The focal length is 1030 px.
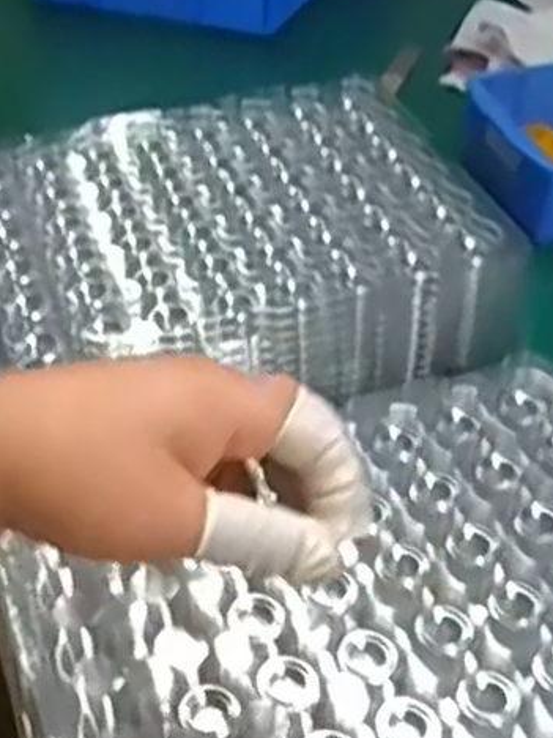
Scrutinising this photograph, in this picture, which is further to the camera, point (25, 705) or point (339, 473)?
point (25, 705)

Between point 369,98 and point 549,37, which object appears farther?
point 549,37

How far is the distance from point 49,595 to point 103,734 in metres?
0.067

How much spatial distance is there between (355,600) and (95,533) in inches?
6.88

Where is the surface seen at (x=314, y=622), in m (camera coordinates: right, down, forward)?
(0.015, 0.100, 0.404)

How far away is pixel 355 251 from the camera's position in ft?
1.832

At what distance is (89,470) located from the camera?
0.267 meters

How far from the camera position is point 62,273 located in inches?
21.28

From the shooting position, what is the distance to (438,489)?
464 millimetres

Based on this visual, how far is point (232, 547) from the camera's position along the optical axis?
0.917 feet

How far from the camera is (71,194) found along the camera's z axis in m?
0.604

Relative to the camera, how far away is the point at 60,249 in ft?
1.840

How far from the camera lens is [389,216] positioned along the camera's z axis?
58.4 centimetres

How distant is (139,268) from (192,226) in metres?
0.046

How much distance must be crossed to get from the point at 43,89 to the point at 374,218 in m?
0.746

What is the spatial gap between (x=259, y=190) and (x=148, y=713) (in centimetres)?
33.1

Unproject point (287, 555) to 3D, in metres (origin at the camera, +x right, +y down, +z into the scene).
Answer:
(0.003, 0.052, 0.284)

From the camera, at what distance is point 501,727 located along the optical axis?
1.223 feet

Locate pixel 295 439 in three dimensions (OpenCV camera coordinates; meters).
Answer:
(0.005, 0.020, 0.297)

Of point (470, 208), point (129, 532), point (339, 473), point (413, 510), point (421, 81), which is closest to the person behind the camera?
point (129, 532)

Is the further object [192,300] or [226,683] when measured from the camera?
[192,300]

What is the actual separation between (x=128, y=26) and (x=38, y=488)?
3.462 feet

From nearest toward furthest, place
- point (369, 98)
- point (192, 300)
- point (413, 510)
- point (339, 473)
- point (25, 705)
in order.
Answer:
point (339, 473), point (25, 705), point (413, 510), point (192, 300), point (369, 98)
